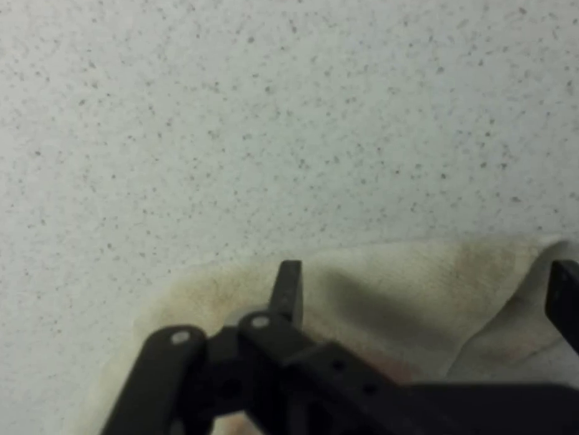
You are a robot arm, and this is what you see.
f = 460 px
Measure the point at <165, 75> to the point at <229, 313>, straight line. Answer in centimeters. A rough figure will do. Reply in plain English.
Around 11 cm.

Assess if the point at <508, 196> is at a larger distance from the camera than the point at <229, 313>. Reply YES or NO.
NO.

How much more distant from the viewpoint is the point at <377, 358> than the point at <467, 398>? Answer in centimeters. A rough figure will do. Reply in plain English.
Just about 10 cm.

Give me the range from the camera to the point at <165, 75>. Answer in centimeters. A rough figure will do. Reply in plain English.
Somewhere near 19 cm.

